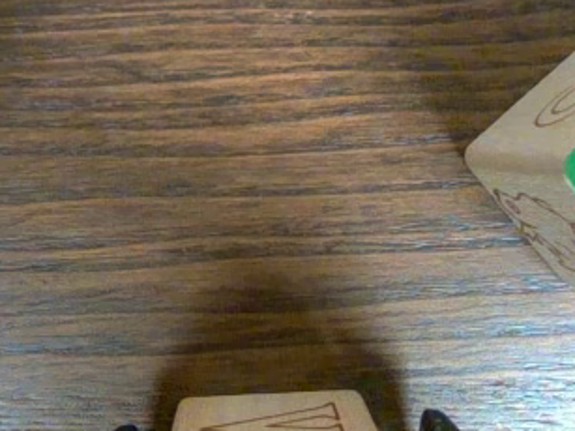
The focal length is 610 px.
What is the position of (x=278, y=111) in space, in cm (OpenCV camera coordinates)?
(-0.2, -1.6, 9.6)

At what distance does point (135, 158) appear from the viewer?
3.75 inches

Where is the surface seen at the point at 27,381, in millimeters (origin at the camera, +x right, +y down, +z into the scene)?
(-43, 28, 98)

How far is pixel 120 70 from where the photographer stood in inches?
3.69

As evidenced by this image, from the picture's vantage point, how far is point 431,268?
0.329 ft

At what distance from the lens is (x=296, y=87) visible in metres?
0.096

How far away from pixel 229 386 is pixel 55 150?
0.047 metres

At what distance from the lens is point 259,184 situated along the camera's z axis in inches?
3.81

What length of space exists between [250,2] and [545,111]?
1.79 inches

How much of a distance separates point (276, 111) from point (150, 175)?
0.022 m

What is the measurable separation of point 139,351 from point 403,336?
0.044 metres

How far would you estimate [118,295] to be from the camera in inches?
3.85

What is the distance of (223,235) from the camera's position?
97mm

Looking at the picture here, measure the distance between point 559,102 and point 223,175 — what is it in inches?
1.92

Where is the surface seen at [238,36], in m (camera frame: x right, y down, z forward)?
(-0.008, -0.027, 0.094)

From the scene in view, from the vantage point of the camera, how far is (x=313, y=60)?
0.095 meters

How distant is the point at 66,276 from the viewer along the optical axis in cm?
9.7

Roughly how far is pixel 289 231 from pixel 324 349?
0.067 feet
